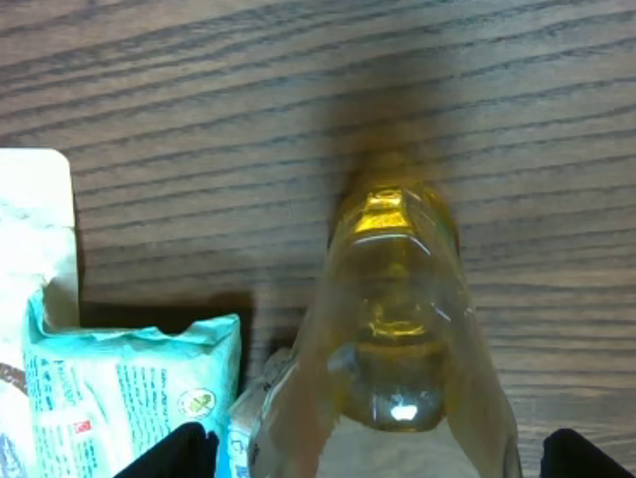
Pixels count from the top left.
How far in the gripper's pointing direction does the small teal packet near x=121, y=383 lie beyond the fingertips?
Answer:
8 cm or so.
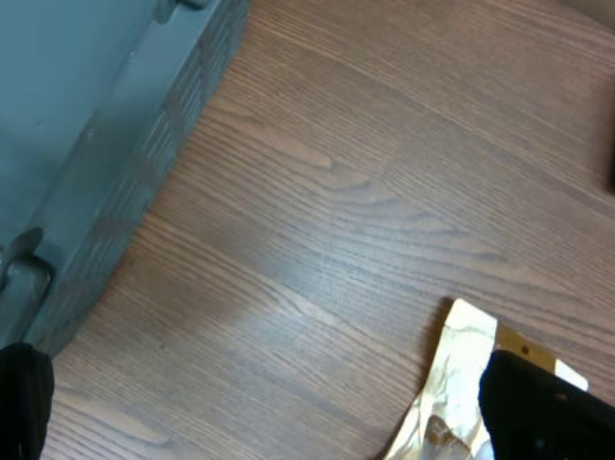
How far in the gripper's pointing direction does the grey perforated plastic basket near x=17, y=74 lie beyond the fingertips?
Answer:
34 cm or so.
